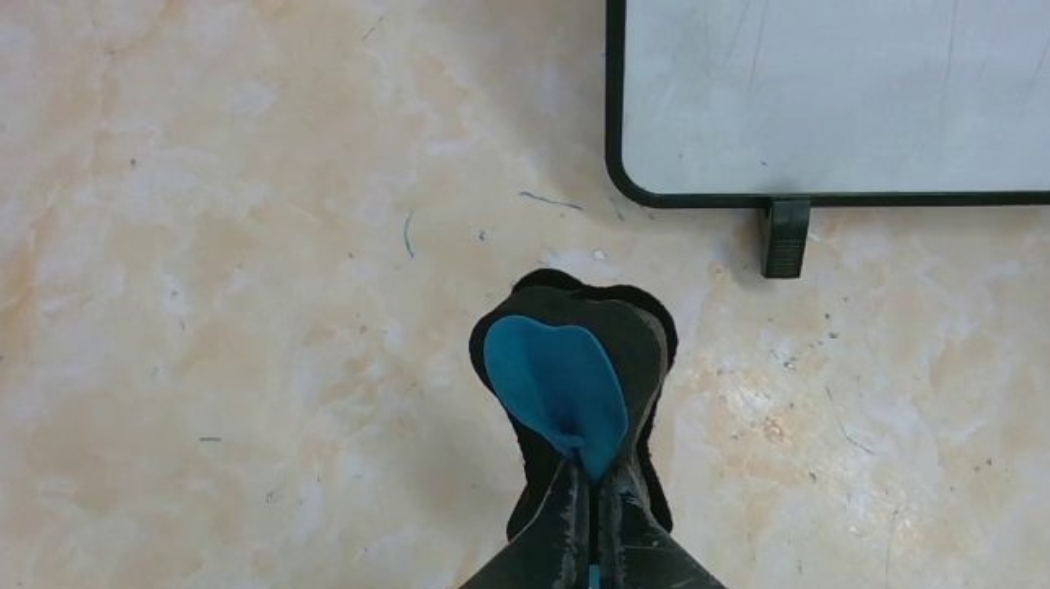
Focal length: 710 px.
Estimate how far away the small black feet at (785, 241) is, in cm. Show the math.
Physical size ~ 2.9 cm
Opposite edges: (782, 279), (789, 199)
Size in pixels = sqrt((789 - 782)**2 + (279 - 199)**2) = 80 px
Depth = focal length * physical size / size in pixels = 710 * 2.9 / 80 = 25.7 cm
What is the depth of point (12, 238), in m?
0.258
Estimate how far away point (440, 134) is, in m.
0.272
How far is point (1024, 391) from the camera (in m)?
0.269
